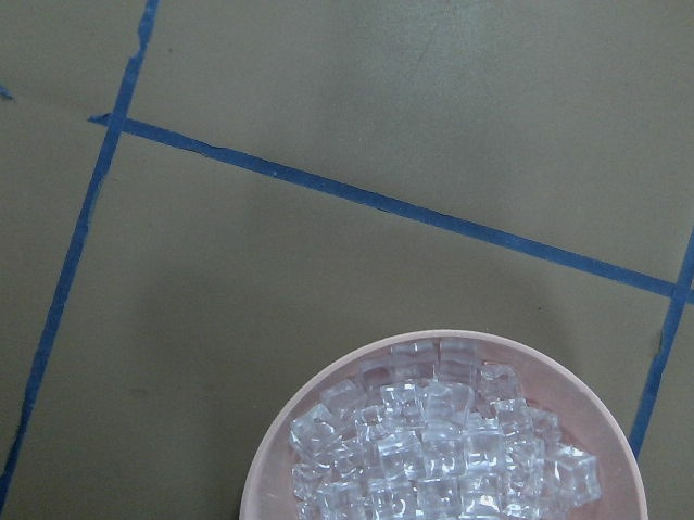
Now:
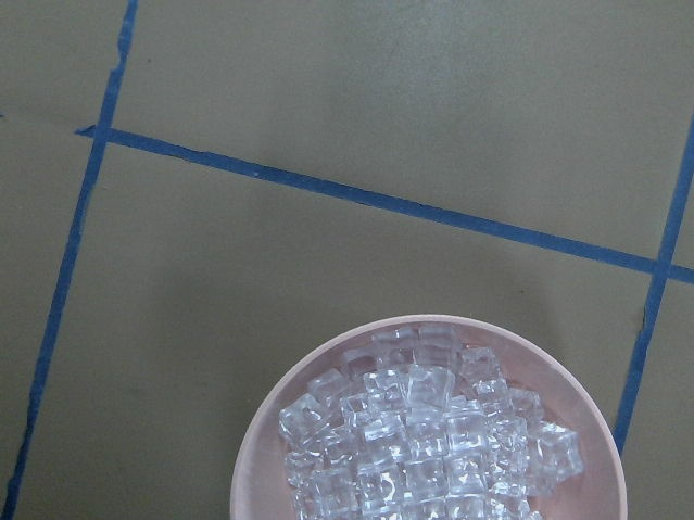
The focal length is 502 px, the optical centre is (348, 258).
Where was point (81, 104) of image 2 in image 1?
[97, 91]
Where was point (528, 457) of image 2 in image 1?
[542, 479]
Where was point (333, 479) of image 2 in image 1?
[343, 494]
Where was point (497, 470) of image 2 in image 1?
[511, 491]
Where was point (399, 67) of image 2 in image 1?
[426, 73]
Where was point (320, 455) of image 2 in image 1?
[330, 467]
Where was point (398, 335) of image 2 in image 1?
[416, 349]
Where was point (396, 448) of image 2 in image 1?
[410, 465]
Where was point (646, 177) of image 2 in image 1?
[670, 199]
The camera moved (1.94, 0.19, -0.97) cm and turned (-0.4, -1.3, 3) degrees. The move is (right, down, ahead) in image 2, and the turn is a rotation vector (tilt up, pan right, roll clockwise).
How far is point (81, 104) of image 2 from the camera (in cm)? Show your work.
Same point in image 1: (97, 91)
Lens distortion: small
Without the rotation = (97, 91) rotated by (0.4, 1.3, -3) degrees = (102, 102)
Disparity in x = 102 - 81 = 21 px
Pixels from centre = 102 - 348 = -246 px
Depth = (focal length * move right - pixels from centre * move ahead) / disparity = (502 * 1.94 - (-246) * (-0.97)) / 21 = (973.88 - 238.62) / 21 = 735.26 / 21 = 35.0 cm
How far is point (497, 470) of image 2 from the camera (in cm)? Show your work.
Same point in image 1: (511, 491)
Lens distortion: small
Without the rotation = (511, 491) rotated by (0.4, 1.3, -3) degrees = (535, 479)
Disparity in x = 535 - 497 = 38 px
Pixels from centre = 535 - 348 = 187 px
Depth = (focal length * move right - pixels from centre * move ahead) / disparity = (502 * 1.94 - 187 * (-0.97)) / 38 = (973.88 - (-181.39)) / 38 = 1155.27 / 38 = 30.4 cm
